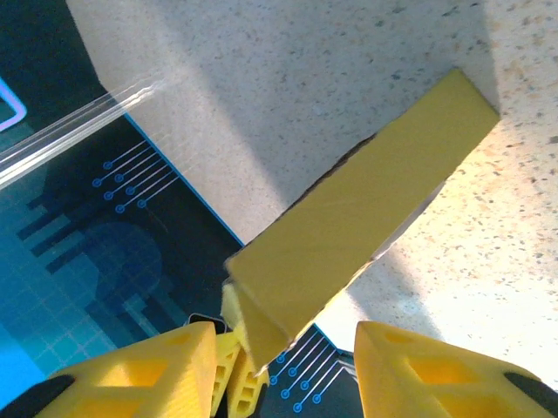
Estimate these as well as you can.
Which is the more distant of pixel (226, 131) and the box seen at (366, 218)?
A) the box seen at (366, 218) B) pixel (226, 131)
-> B)
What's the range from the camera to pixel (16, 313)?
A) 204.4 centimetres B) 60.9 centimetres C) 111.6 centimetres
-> B)
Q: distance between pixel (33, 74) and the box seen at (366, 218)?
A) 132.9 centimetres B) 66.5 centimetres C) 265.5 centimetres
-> B)
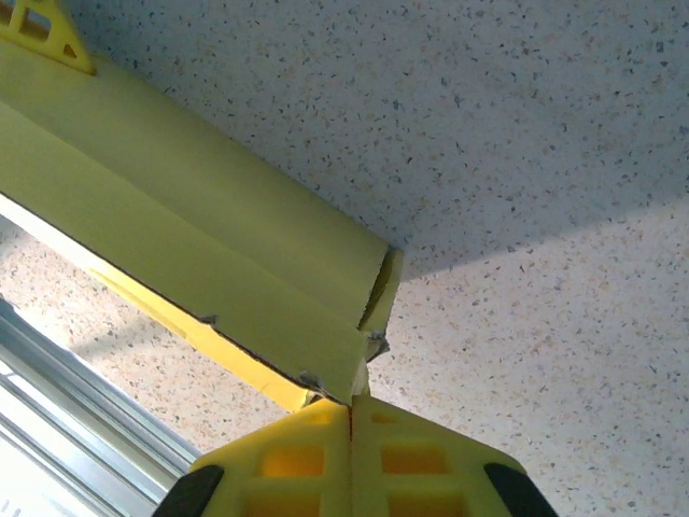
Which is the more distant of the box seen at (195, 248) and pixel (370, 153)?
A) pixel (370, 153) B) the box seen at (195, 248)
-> A)
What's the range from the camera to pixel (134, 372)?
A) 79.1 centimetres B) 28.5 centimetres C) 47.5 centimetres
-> B)
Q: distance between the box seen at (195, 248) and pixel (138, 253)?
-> 1.5 centimetres.
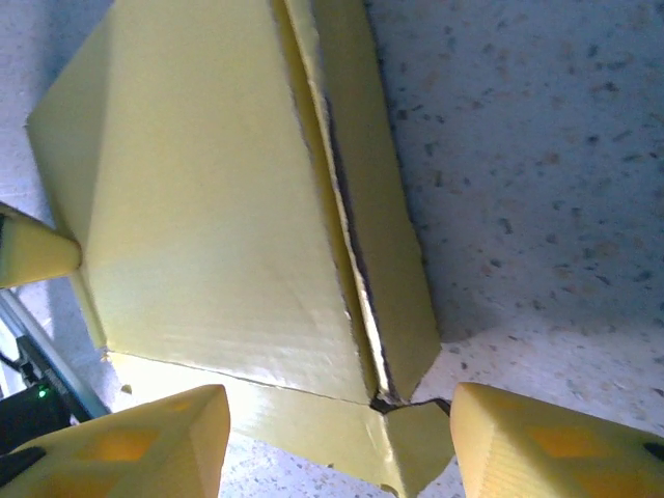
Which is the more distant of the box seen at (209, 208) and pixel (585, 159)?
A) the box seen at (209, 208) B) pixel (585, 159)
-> A)
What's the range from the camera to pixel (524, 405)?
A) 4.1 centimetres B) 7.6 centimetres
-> B)
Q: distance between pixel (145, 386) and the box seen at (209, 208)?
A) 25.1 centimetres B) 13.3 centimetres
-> B)
